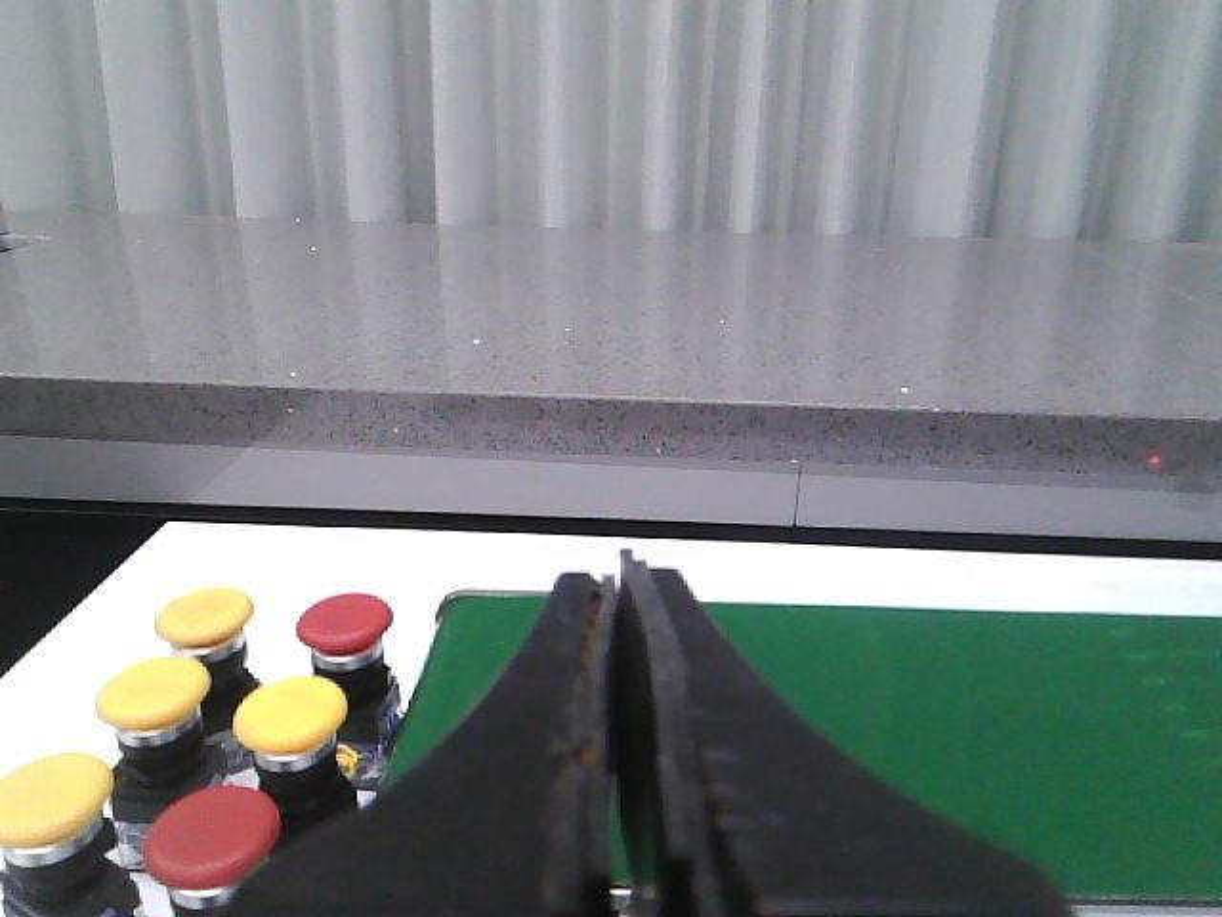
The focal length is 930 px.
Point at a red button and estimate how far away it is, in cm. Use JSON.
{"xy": [218, 831], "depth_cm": 28.1}
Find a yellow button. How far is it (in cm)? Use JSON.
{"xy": [52, 797], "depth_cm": 29.3}
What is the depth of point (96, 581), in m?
0.598
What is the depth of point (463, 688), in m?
0.353
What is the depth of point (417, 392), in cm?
58.4
